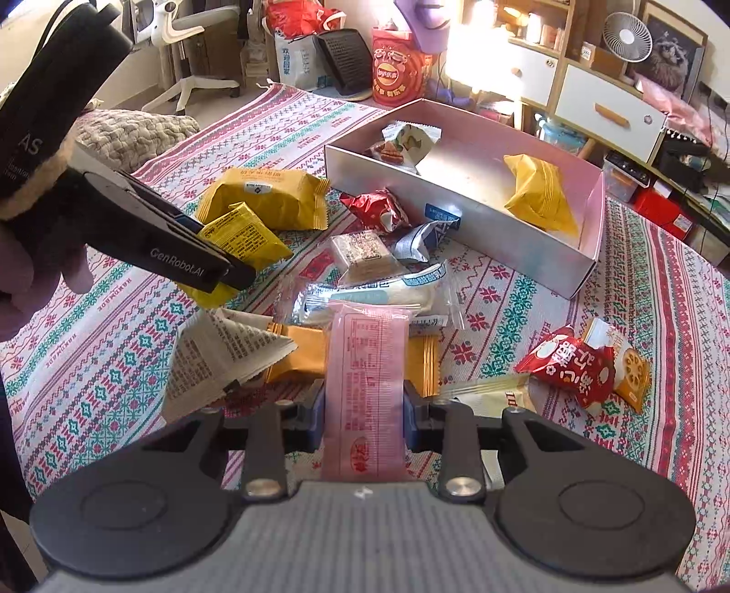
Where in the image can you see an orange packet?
(300, 353)

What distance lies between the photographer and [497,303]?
23.4cm

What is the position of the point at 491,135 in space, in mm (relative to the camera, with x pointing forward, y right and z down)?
(357, 159, -216)

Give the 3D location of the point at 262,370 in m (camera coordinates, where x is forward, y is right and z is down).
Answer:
(0.159, -0.049, 0.029)

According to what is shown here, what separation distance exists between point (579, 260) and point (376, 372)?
0.183 metres

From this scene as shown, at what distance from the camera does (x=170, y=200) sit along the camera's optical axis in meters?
0.309

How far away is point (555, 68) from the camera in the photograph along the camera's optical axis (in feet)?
2.399

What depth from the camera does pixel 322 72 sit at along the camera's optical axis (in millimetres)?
1270

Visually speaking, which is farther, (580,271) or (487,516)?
(580,271)

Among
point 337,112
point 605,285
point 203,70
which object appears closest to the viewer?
point 605,285

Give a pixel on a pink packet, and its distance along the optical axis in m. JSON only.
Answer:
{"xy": [367, 392], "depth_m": 0.125}

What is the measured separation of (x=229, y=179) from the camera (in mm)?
252

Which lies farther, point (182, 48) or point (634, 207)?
point (182, 48)

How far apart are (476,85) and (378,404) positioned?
122.9 cm

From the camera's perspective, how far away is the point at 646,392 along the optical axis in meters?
0.187

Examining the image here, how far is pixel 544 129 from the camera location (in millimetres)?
963

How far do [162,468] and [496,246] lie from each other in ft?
0.843

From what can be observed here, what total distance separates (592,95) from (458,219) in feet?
3.259

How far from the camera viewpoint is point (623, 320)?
22.9 cm
